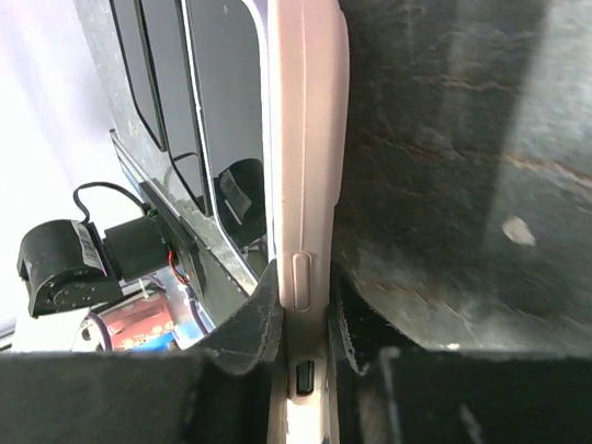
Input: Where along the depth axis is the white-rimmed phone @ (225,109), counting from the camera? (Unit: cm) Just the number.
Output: 18.5
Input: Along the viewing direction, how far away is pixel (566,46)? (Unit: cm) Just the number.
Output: 6.9
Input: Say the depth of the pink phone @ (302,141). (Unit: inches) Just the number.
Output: 3.1
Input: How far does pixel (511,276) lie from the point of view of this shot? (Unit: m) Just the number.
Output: 0.098
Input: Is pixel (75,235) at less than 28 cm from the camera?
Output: No.
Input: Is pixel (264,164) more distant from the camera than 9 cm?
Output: Yes.
